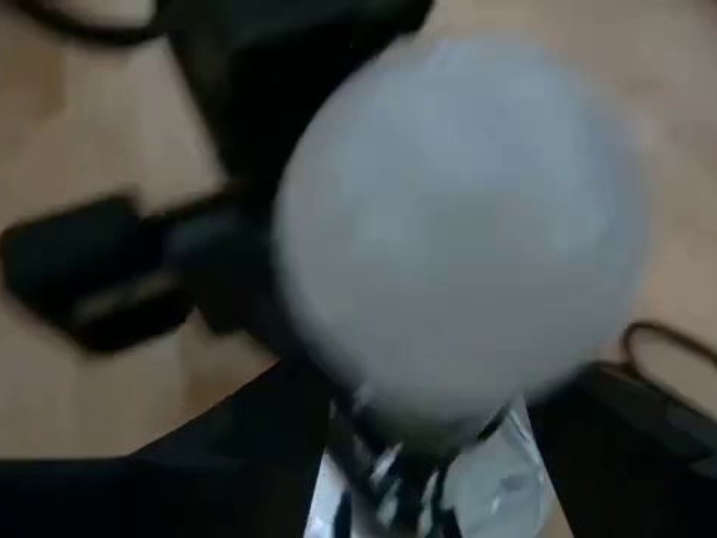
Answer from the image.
> Depth to the lightbulb at (460, 239), please. Measure in inches. Format: JSON
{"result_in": 3.0}
> how far away is point (206, 208) from the camera in this shot
Measure in inches. Format: JSON
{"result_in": 5.5}
> Would you say point (141, 103) or point (465, 133) is farther from the camera? Format: JSON
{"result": "point (141, 103)"}
> Next, the distance between the lightbulb at (460, 239) and point (465, 133). Measure in inches. Format: JSON
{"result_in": 0.7}
